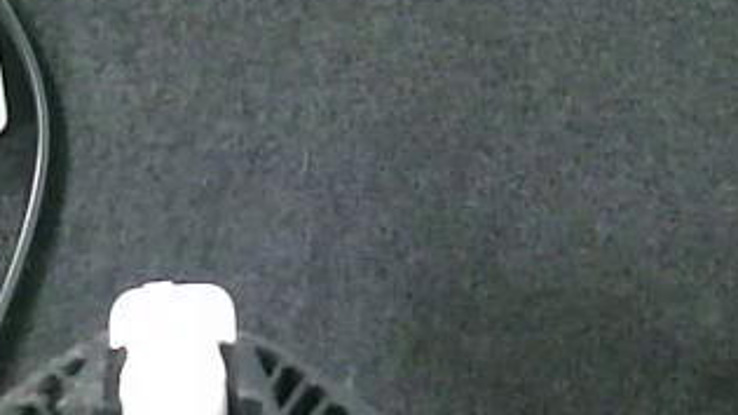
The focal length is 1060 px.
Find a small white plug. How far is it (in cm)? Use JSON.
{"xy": [174, 329], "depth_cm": 13.5}
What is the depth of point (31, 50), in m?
0.208
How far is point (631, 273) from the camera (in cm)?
18.1
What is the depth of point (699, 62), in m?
0.189
